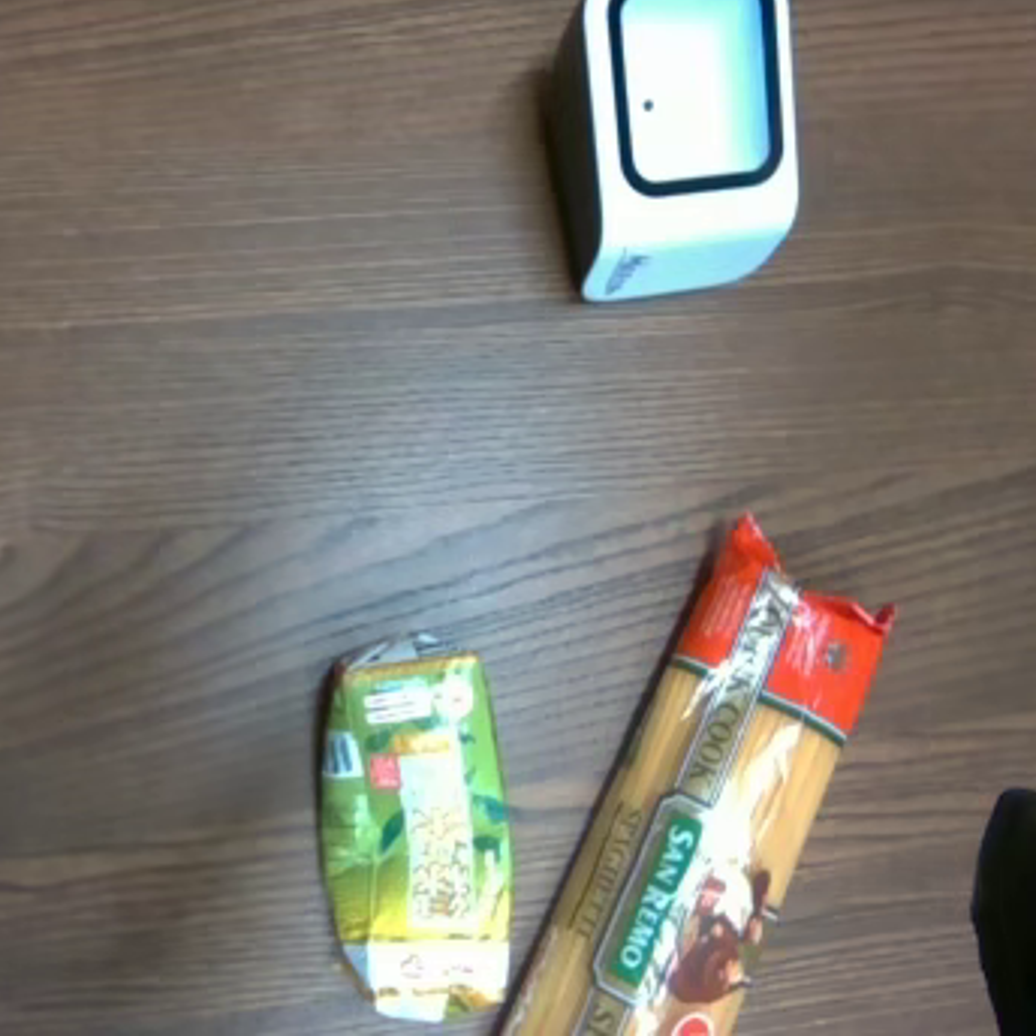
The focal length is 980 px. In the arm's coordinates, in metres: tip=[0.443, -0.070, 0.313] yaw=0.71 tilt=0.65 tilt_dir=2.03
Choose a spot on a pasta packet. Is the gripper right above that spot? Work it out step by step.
Pasta packet: pixel (700, 826)
Spot straight below the gripper: (306, 706)
Offset right in the picture ≈ 0.154 m
Offset up in the picture ≈ -0.045 m
Picture right, in the arm's axes = (cos(yaw), sin(yaw)) = (cos(0.71), sin(0.71)) = (0.758, 0.652)
Picture up, in the arm's axes = (-sin(yaw), cos(yaw)) = (-0.652, 0.758)
Move = offset right × picture right + offset up × picture up = 0.154 × (0.758, 0.652) + (-0.045) × (-0.652, 0.758) = (0.146, 0.066) m
New position = tip + move = (0.443, -0.070) + (0.146, 0.066) = (0.589, -0.004) m
Distance to move = √(0.146² + 0.066²) = 0.160 m
Lined up (within 0.02 m)? 0.160 ≥ 0.02, so no
